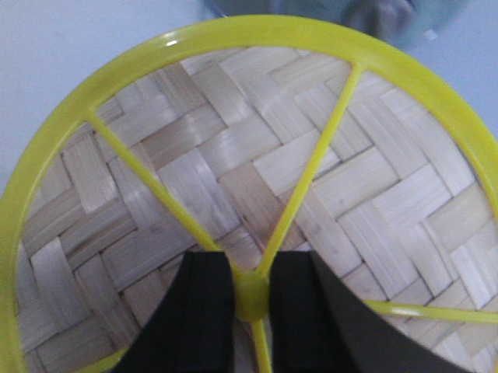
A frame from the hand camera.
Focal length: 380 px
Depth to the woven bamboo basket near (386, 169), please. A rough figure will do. 14 cm.
